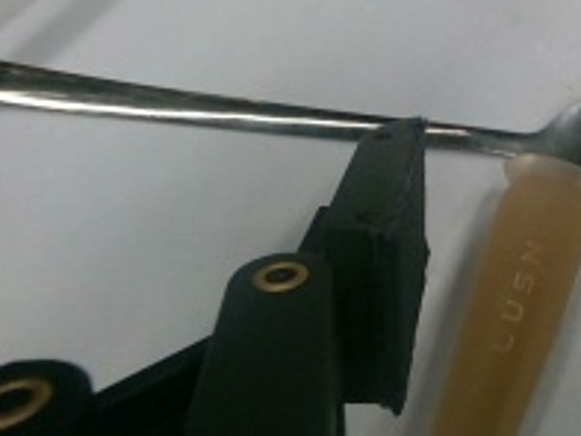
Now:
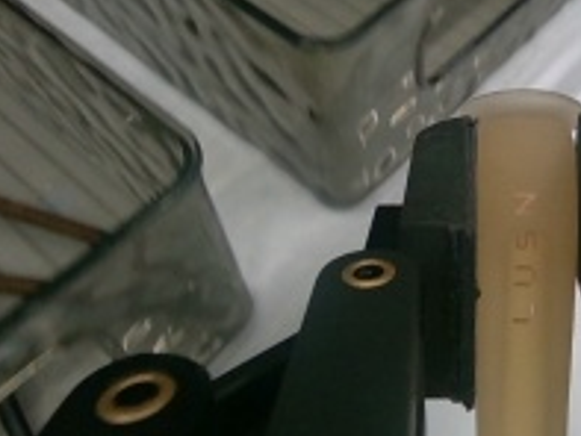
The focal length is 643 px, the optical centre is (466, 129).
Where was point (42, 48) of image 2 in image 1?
out of view
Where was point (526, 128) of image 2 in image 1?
moved
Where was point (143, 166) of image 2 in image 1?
out of view
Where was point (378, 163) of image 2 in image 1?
out of view
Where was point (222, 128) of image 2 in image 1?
out of view
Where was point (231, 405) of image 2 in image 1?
on the gripper
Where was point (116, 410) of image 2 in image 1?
on the gripper
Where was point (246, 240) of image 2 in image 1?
out of view
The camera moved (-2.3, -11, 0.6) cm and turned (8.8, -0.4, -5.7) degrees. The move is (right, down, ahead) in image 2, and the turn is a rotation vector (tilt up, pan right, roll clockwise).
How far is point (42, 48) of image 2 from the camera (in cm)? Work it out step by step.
Same point in image 1: out of view, so can't triangulate
Depth ≈ 15.0 cm
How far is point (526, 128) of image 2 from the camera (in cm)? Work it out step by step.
Same point in image 1: it moved, so can't triangulate
Depth ≈ 9.4 cm
